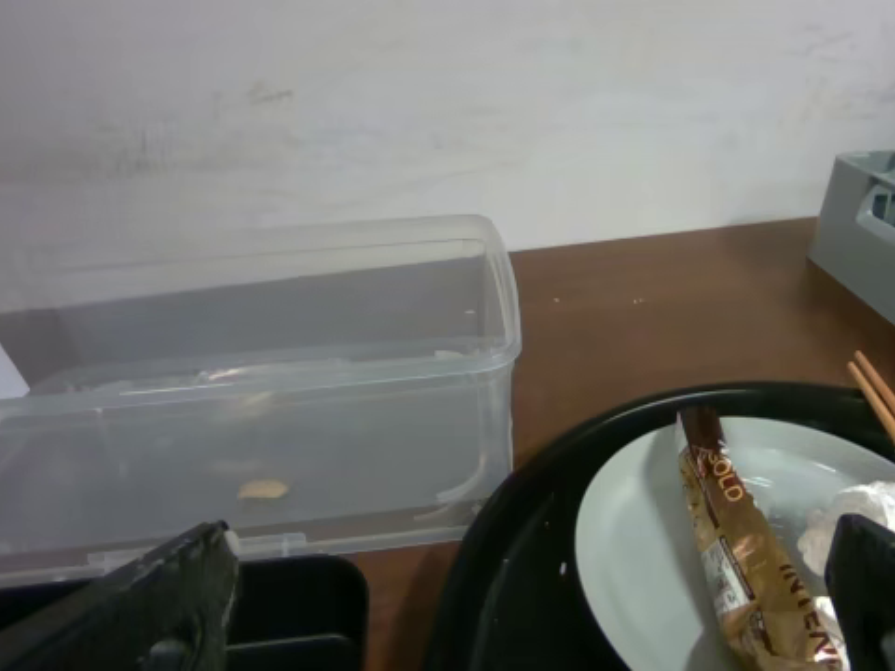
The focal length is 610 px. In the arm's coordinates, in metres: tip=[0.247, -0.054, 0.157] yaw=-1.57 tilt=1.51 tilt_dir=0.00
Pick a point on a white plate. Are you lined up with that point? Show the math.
White plate: at (795, 465)
Where the gripper would land, going straight down: below the picture
Error right in the picture ≈ 0.143 m
Error up in the picture ≈ 0.192 m
Picture right, in the arm's axes = (cos(yaw), sin(yaw)) = (cos(-1.57), sin(-1.57)) = (0.001, -1.000)
Picture up, in the arm's axes = (-sin(yaw), cos(yaw)) = (1.000, 0.001)
Move = error right × picture right + error up × picture up = 0.143 × (0.001, -1.000) + 0.192 × (1.000, 0.001) = (0.192, -0.143) m
New position = tip + move = (0.247, -0.054) + (0.192, -0.143) = (0.439, -0.197) m
Distance to move = √(0.192² + (-0.143)²) = 0.239 m
Lined up (within 0.02 m)? 0.239 ≥ 0.02, so no
